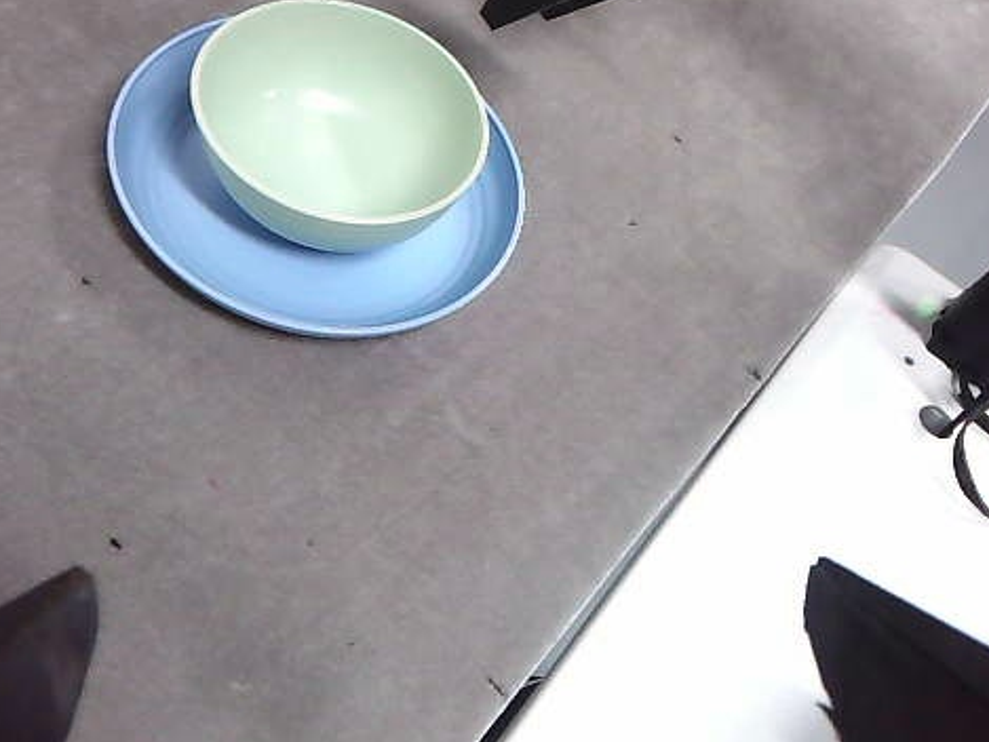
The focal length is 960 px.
Pushing it away from the image centre, which direction does the blue plate located at (x=285, y=285) go: left or right?
Options: right | left
left
Which way should the camera pan to push the green bowl located at (x=342, y=121) out of the frame as quickly as possible: right or left?
Options: right | left
right
Suppose the lens faces south horizontally: is the green bowl located at (x=342, y=121) more to the west or east of the image centre?
Options: east | west
east
